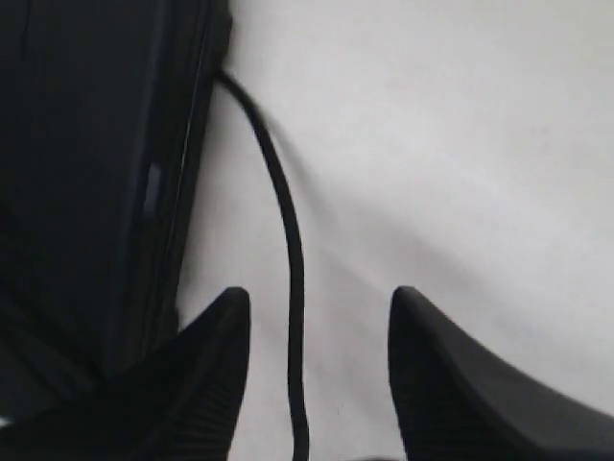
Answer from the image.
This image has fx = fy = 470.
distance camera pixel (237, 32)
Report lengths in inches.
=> 10.4 inches
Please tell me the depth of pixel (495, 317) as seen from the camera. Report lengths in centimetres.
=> 23.7 centimetres
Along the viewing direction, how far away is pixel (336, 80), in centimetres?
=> 25.2 centimetres
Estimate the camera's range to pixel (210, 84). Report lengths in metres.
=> 0.243 metres
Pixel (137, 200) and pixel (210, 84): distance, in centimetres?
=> 7.3 centimetres
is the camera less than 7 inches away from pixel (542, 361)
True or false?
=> false
